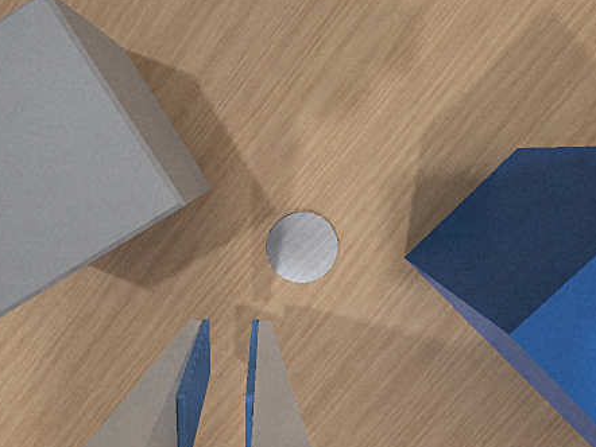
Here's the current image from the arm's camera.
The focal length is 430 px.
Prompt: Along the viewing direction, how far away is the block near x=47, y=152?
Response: 8.7 centimeters.

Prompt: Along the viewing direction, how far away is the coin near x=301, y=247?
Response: 14.4 centimeters.

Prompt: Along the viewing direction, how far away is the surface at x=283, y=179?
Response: 14.2 centimeters.

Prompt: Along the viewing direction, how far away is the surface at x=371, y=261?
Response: 14.9 centimeters.

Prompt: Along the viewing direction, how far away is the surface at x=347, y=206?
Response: 14.5 centimeters.

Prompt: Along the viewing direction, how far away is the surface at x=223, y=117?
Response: 13.7 centimeters.

